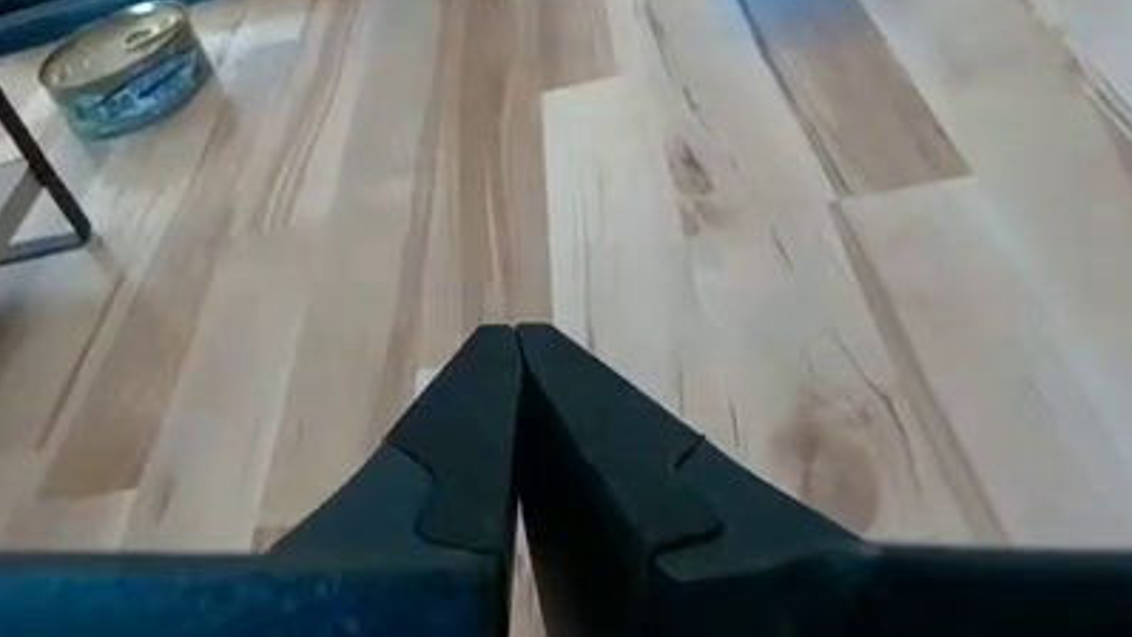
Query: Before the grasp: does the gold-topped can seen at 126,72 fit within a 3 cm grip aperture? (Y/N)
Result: N
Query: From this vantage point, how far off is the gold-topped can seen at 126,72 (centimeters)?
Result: approximately 46.9 cm
